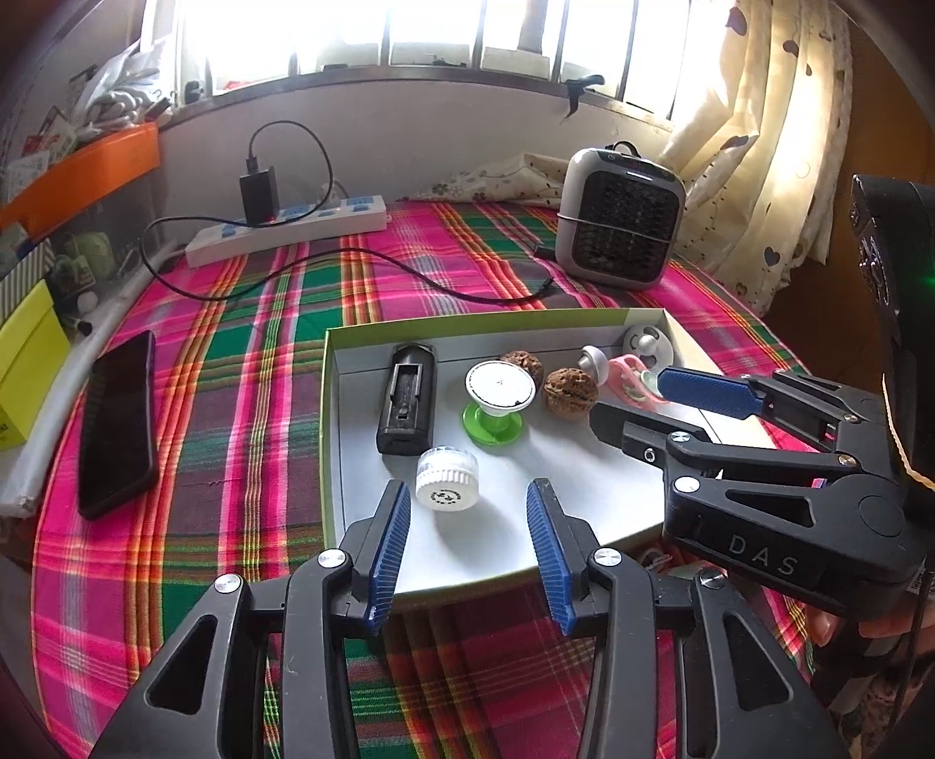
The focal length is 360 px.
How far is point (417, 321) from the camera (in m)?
0.201
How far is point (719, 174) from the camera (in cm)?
39.9
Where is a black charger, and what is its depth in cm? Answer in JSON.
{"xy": [409, 398], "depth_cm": 17.8}
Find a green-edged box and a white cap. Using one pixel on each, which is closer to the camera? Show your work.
Green-edged box: pixel (468, 322), depth ≈ 21.0 cm
White cap: pixel (447, 487), depth ≈ 14.4 cm
Compare the depths: 14.4 < 21.0
Closer to the camera: white cap
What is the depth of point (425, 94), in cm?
39.1
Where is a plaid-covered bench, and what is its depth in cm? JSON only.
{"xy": [235, 326], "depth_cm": 24.3}
